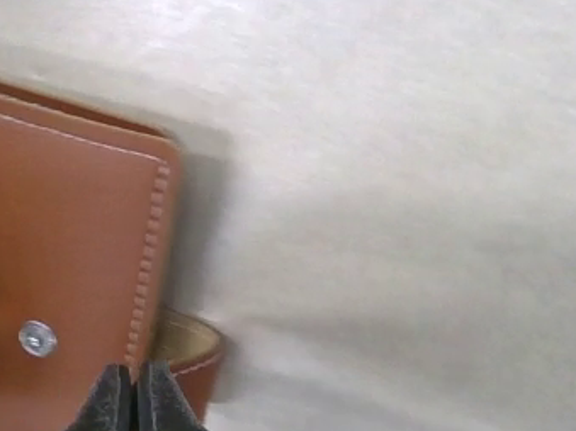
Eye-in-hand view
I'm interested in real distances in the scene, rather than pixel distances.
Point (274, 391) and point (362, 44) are 7.7 cm apart.
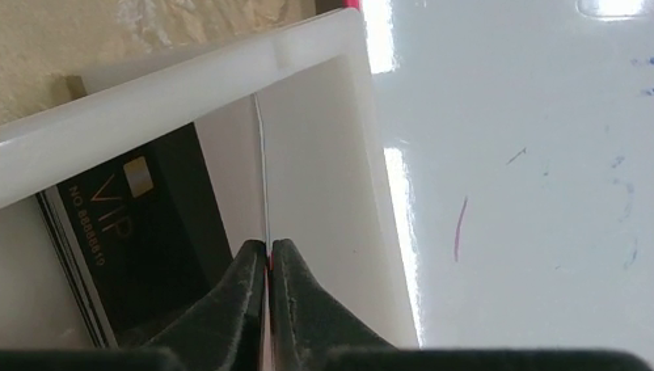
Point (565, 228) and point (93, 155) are 23.6 cm apart.
